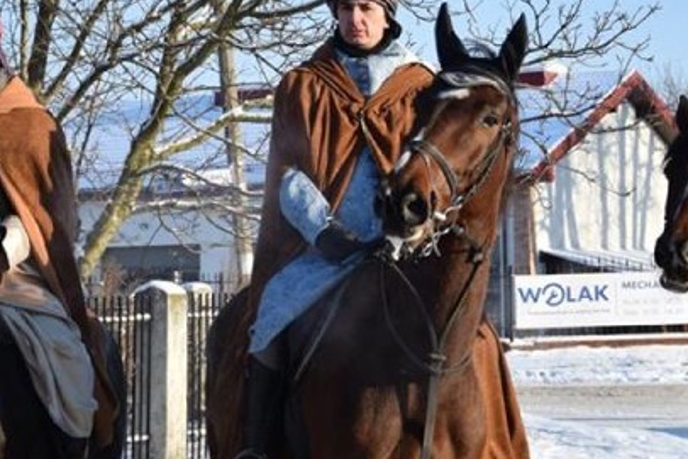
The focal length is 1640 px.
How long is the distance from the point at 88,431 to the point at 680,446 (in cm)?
1191

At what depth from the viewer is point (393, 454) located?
5.48 metres

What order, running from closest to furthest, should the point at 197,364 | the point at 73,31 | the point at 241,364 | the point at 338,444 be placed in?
the point at 338,444, the point at 241,364, the point at 73,31, the point at 197,364

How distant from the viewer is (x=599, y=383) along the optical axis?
28073 millimetres

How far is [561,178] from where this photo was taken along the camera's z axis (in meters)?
44.2

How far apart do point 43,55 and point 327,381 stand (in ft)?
24.0

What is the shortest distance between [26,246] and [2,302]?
0.26 meters

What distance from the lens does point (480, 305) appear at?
18.5 ft

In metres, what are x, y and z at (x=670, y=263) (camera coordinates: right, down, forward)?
(1.12, 0.12, 5.63)

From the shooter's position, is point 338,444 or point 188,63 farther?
point 188,63

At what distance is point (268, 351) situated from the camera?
236 inches

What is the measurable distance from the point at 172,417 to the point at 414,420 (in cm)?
849

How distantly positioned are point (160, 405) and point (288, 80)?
777cm

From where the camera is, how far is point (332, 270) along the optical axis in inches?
235

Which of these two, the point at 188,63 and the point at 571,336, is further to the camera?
the point at 571,336

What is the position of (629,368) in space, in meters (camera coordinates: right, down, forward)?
(5.30, 2.58, 30.37)

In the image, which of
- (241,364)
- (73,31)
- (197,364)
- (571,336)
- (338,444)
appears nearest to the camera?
(338,444)

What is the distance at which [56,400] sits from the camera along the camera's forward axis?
5.89 meters

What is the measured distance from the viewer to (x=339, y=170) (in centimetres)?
628

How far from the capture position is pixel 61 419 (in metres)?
5.93

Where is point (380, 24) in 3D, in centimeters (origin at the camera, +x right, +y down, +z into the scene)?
(14, -80, 640)

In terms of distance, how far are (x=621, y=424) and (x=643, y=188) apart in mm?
26695

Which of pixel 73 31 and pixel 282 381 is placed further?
pixel 73 31
